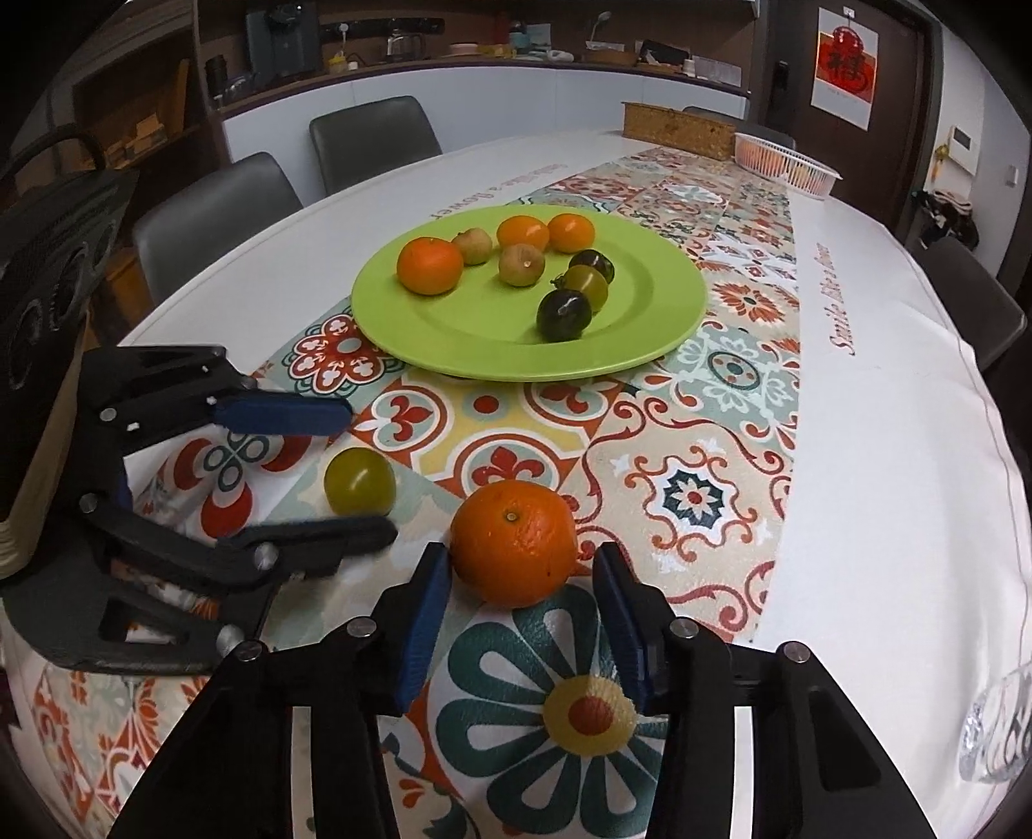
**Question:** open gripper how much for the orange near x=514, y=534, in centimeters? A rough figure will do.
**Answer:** 4 centimeters, roughly.

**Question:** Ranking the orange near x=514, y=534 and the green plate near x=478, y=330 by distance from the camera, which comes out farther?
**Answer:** The green plate, it's more distant.

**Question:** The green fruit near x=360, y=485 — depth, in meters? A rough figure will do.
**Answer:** I'd estimate 0.13 meters.

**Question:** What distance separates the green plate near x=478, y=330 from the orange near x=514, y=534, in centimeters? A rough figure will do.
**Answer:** Close to 13 centimeters.

